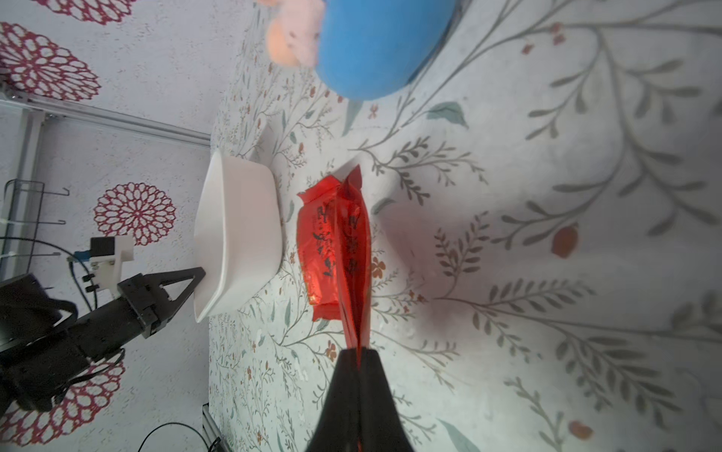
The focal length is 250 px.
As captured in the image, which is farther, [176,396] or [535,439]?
[176,396]

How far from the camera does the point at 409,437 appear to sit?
144 mm

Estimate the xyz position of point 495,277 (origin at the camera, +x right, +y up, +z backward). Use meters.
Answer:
(0.060, -0.023, -0.111)

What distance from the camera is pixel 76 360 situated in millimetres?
299

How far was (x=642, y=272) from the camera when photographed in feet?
0.26

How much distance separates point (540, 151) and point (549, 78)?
26 mm

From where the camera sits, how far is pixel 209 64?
0.60 meters

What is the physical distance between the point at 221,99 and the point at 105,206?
0.41m

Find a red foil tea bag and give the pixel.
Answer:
(354, 250)

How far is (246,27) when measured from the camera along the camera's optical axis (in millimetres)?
481

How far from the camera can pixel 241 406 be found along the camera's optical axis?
40.5 centimetres

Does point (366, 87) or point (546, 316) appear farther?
point (366, 87)

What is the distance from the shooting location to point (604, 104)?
0.09 meters

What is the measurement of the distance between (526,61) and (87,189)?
94.5cm

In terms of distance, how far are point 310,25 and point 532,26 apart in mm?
95

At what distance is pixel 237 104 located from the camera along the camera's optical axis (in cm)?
51.1

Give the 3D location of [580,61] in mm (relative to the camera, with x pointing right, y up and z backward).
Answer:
(80, 54, -91)

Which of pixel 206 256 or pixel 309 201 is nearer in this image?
pixel 309 201
